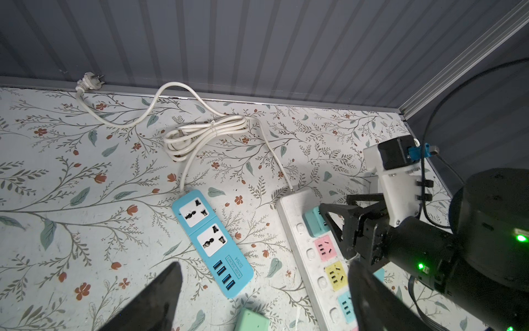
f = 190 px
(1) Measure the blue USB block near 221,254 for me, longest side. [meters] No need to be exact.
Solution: about 0.16 meters
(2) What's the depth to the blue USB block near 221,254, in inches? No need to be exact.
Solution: about 11 inches
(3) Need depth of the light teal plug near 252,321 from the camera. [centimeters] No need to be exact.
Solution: about 25 centimeters
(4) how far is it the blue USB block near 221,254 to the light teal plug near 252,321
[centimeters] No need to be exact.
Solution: about 9 centimeters
